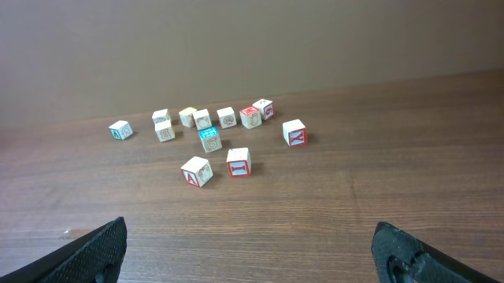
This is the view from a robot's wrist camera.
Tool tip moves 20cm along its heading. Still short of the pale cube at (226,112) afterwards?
Yes.

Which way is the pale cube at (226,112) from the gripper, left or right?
Left.

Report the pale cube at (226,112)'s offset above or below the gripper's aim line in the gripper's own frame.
Down 8.6cm.

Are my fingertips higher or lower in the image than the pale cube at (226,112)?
Lower.

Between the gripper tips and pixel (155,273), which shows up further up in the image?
The gripper tips.

